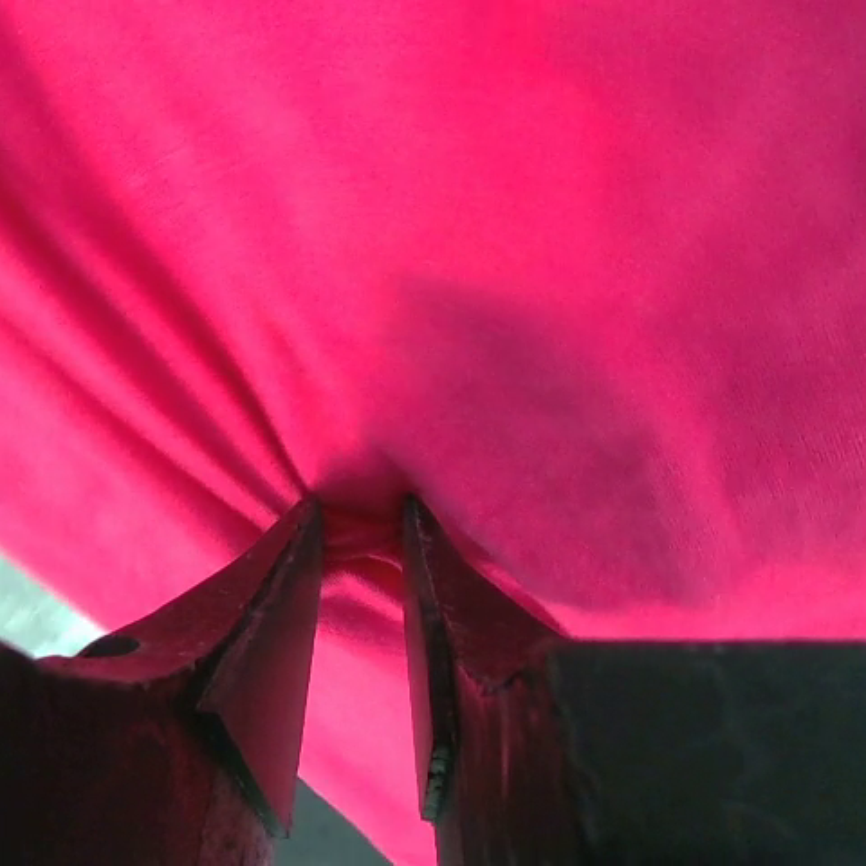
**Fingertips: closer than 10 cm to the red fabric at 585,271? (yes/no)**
yes

